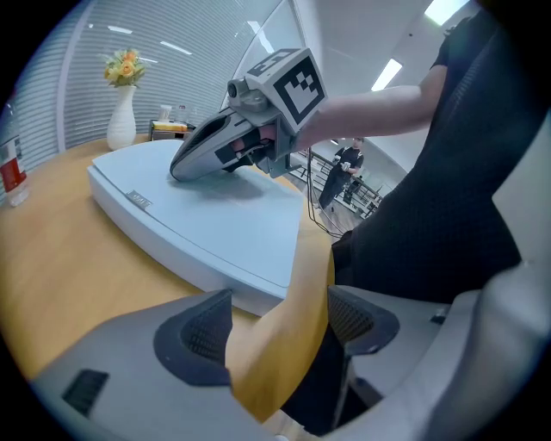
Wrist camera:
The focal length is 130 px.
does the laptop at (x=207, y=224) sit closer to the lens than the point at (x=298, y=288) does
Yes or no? Yes.
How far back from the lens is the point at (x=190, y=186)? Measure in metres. 0.122 metres.
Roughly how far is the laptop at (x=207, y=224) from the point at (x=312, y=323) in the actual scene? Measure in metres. 0.164 metres.
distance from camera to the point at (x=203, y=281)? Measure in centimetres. 10.6 centimetres.
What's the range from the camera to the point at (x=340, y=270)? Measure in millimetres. 238 millimetres.
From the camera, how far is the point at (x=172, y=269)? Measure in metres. 0.102 metres.
